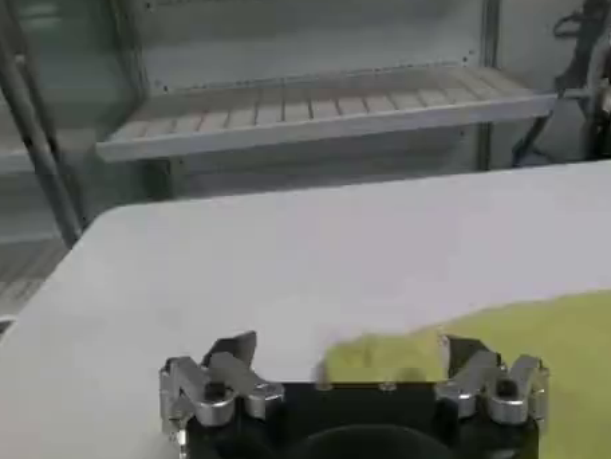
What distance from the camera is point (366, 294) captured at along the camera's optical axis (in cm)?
29.9

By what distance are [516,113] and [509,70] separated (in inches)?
14.01

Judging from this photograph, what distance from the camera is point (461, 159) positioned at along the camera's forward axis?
4.101 feet

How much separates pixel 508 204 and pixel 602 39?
0.549m

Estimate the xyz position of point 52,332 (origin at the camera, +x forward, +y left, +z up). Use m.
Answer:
(0.298, 0.168, -0.068)

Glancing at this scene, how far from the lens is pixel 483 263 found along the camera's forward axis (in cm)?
31.5

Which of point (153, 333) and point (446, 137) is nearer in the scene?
point (153, 333)

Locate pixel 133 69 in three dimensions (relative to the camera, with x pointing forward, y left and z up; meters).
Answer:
(1.119, 0.430, 0.400)

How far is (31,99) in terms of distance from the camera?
0.717 metres

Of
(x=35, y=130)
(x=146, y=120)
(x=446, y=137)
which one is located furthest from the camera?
(x=446, y=137)

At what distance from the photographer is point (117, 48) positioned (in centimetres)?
106.5

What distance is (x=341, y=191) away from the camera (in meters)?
0.443

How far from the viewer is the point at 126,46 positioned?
109.2 cm

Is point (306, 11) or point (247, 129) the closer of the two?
point (247, 129)

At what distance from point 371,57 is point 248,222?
888 millimetres

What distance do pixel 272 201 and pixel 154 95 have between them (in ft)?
2.838

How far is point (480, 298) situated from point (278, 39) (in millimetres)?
999

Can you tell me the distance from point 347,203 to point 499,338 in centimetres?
20.2

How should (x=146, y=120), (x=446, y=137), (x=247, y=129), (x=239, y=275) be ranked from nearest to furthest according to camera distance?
(x=239, y=275)
(x=247, y=129)
(x=146, y=120)
(x=446, y=137)

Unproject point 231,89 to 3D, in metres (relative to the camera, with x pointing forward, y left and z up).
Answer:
(1.137, 0.189, 0.357)

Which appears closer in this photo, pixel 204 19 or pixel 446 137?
pixel 204 19

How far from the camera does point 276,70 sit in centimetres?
115.2

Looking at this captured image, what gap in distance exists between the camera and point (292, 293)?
309 mm
